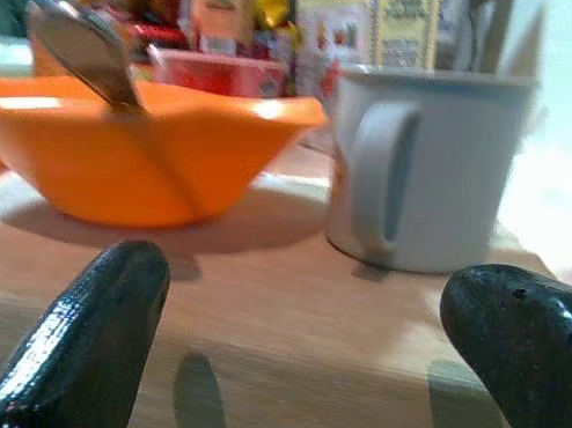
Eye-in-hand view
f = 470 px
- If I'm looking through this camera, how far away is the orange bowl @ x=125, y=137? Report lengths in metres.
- 0.154 m
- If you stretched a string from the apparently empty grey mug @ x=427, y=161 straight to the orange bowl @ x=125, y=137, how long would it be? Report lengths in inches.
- 4.2 in
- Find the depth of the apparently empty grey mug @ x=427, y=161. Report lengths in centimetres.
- 17.3 cm
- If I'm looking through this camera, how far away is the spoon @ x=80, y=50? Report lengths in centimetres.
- 11.6 cm
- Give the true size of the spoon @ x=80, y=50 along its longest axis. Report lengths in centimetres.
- 3.4 cm
